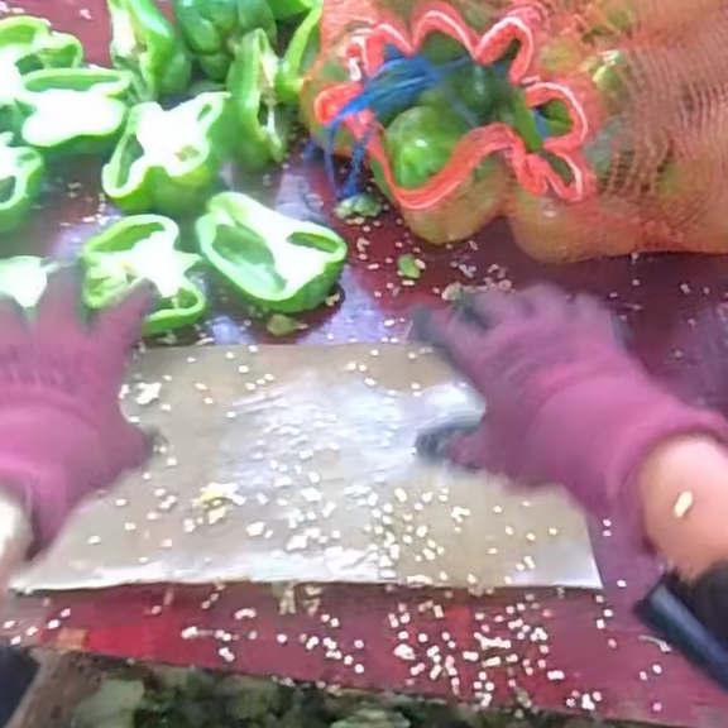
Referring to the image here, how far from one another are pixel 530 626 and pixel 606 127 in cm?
31.1

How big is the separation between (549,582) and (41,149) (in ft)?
1.627

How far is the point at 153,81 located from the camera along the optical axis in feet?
2.234

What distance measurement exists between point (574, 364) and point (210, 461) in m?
0.260

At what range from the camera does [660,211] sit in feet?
1.653

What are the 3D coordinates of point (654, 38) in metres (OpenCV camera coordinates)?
(0.173, -0.194, 0.463)

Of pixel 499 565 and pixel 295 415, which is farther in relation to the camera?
pixel 295 415

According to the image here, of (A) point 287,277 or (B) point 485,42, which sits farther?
(A) point 287,277

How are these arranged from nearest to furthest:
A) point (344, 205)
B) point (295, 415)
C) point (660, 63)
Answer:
point (660, 63), point (295, 415), point (344, 205)

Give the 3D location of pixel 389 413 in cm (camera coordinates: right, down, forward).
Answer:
(1.8, 3.5, 53.8)

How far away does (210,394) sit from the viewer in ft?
1.779

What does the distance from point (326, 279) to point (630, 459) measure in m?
0.312

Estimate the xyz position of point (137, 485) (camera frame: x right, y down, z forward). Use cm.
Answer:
(-14.7, 7.9, 50.2)

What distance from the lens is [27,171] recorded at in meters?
0.610

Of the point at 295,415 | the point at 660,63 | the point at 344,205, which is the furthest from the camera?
the point at 344,205

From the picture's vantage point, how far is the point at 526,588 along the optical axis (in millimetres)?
477

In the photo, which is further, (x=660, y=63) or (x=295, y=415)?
(x=295, y=415)

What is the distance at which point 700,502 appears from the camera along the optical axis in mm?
305

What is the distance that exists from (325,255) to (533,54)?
0.199m

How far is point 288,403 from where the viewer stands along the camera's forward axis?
54.2 cm

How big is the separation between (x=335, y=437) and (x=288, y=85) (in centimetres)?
32.6

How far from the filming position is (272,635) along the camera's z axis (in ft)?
1.502

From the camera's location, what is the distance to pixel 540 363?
36.9 centimetres
